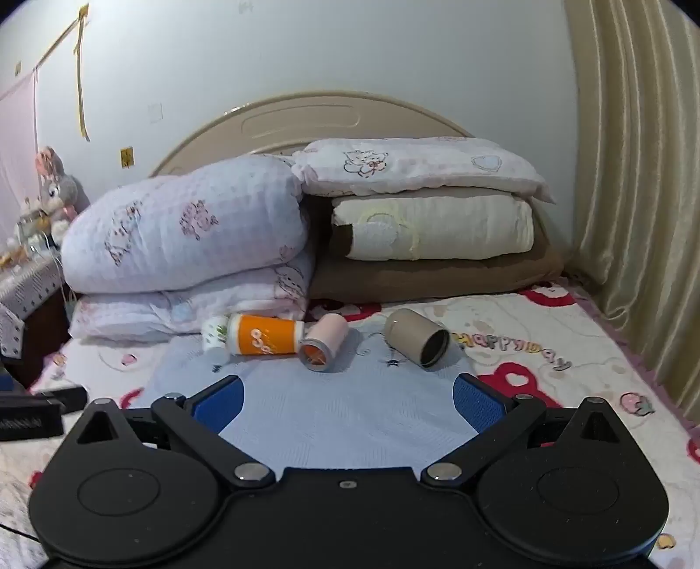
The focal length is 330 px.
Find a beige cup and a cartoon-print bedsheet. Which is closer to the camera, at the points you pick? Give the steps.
Beige cup: pixel (416, 336), depth ≈ 52.3 cm
Cartoon-print bedsheet: pixel (113, 370), depth ≈ 59.5 cm
Depths: 52.3 < 59.5
Closer: beige cup
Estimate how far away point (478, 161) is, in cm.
65.6
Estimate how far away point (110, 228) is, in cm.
57.4
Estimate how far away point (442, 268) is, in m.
0.74
